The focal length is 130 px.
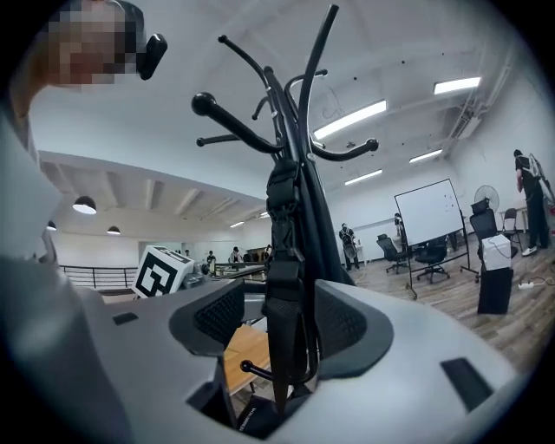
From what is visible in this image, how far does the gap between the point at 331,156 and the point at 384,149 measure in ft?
14.718

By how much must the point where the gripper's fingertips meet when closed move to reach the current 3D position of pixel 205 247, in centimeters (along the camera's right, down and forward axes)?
(-342.0, 126.2, 556.3)

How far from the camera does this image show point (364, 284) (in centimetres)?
267.1

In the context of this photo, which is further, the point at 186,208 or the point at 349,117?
the point at 186,208

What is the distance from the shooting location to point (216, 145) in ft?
5.658

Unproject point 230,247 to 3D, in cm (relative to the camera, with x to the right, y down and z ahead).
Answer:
(-246.0, 141.9, 638.4)

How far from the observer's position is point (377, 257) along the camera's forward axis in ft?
13.366

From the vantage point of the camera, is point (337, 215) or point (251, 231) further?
point (251, 231)

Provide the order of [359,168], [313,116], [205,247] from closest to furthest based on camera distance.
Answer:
[313,116] < [359,168] < [205,247]

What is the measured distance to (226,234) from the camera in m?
6.368

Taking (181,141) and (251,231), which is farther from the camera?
(251,231)

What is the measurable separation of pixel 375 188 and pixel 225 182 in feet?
15.979

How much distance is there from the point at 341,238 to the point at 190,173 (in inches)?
184.45

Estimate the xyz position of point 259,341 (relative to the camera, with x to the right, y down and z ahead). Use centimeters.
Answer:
(-9.6, 62.5, 52.7)

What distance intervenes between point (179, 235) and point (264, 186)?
16.697ft

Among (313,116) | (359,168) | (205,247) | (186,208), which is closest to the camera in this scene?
(313,116)

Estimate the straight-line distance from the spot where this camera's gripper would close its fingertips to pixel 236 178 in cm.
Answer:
201.4

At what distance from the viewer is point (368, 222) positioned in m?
4.206

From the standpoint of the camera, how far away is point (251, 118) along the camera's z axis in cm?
211.6

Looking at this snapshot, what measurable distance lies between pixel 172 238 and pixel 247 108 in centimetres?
569.0

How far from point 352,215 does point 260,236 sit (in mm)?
3988

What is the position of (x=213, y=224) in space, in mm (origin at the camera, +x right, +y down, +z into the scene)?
(-3244, 219, 6179)

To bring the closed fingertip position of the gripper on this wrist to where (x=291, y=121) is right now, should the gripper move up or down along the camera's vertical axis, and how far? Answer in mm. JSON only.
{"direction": "up", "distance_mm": 202}

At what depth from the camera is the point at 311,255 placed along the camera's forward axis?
0.470ft

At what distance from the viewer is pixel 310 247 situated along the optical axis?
144 mm

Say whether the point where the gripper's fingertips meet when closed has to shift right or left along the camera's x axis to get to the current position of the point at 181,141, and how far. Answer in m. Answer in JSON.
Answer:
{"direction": "left", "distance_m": 1.211}

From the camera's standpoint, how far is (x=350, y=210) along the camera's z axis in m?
4.621
